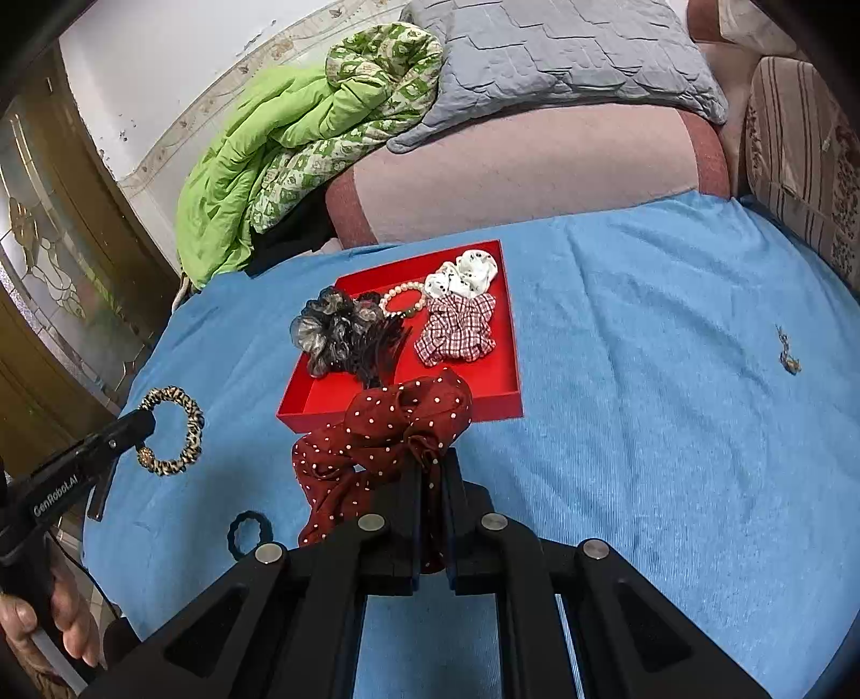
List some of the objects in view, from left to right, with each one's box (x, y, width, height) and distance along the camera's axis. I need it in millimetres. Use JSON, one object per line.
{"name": "green blanket", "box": [176, 23, 266, 265], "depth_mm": 486}
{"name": "black hair scrunchie", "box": [227, 510, 47, 52], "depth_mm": 254}
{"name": "red box", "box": [276, 240, 247, 193], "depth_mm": 351}
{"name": "brown striped cushion", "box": [326, 104, 403, 143], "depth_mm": 432}
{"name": "plaid scrunchie", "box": [414, 293, 82, 74], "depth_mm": 321}
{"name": "white scrunchie", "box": [425, 249, 73, 50], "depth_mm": 345}

